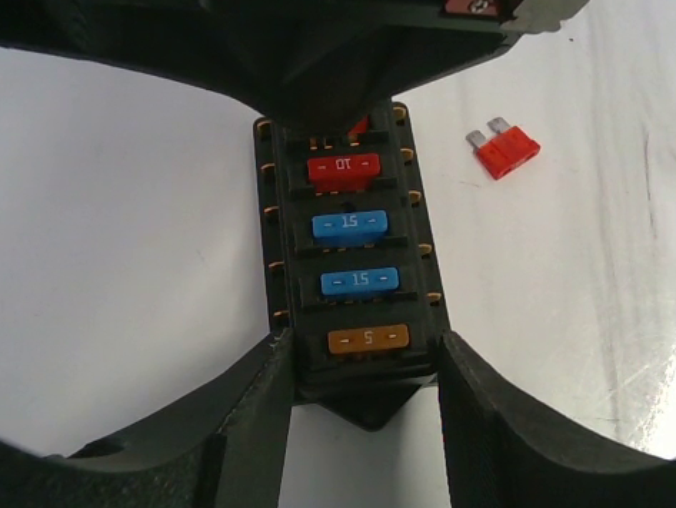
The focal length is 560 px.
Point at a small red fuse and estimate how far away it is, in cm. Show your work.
Pixel: (510, 149)
Edges: (479, 159), (522, 131)
Apparent size = √((522 - 479)² + (159 - 131)²) = 51 px
Physical size ≈ 1.8 cm
Distance = focal length · physical size / apparent size = 560 · 1.8 / 51 = 19.8 cm
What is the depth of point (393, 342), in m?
0.136
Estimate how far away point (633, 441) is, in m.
0.162
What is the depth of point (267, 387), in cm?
10.9
